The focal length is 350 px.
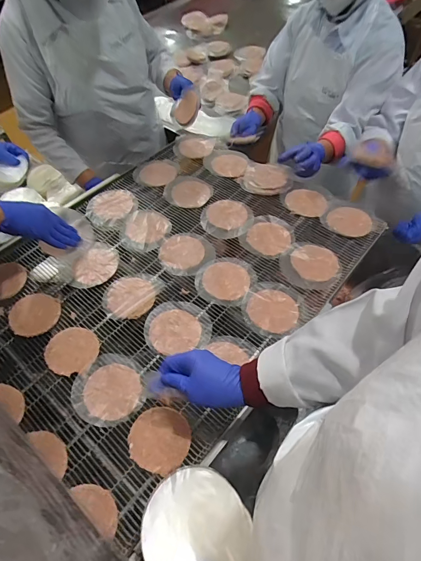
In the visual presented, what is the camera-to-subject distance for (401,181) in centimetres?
90.4

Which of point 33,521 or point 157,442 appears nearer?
point 33,521

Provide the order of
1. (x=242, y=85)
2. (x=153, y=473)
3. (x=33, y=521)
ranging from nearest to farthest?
1. (x=33, y=521)
2. (x=153, y=473)
3. (x=242, y=85)

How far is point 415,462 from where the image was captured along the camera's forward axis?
5.44 inches

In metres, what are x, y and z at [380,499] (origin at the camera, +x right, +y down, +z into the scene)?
(0.068, 0.088, 0.140)

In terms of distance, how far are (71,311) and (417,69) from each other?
1000 millimetres

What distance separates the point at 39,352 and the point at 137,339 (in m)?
0.176

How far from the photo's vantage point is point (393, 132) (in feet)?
3.146

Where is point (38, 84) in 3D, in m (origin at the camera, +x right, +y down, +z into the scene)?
(-0.492, -0.559, 0.995)

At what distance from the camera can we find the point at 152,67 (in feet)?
3.965

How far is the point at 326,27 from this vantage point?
100.5cm

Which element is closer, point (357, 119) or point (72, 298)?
point (72, 298)

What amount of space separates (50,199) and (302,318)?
1024mm

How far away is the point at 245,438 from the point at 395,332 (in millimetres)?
728

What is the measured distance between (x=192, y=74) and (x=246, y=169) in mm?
988

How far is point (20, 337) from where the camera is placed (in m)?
0.644

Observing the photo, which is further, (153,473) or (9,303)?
(9,303)

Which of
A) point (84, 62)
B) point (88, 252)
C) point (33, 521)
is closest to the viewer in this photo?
point (33, 521)

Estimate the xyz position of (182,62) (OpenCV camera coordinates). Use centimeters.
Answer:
(-14.4, -110.8, 176.6)

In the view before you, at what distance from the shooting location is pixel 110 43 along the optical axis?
3.284 feet

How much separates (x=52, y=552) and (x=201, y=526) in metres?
0.176

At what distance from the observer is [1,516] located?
306 millimetres

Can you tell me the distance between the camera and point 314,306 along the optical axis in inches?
26.26
